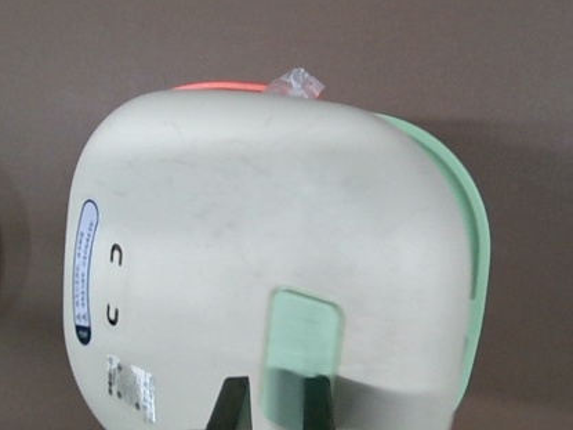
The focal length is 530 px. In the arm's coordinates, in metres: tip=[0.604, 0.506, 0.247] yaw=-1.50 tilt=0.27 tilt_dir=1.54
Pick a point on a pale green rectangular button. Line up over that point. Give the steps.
Pale green rectangular button: at (304, 354)
Where the gripper would land: (289, 381)
Gap right in the image ≈ 0.006 m
Gap up in the image ≈ 0.010 m
Image right, in the arm's axes = (cos(yaw), sin(yaw)) = (cos(-1.50), sin(-1.50)) = (0.071, -0.997)
Image up, in the arm's axes = (-sin(yaw), cos(yaw)) = (0.997, 0.071)
Move = gap right × image right + gap up × image up = 0.006 × (0.071, -0.997) + 0.010 × (0.997, 0.071) = (0.010, -0.005) m
New position = tip + move = (0.604, 0.506) + (0.010, -0.005) = (0.614, 0.501) m
Length of the move = √(0.010² + (-0.005)²) = 0.011 m
Lined up to begin with (within 0.02 m)? 0.011 < 0.02, so yes
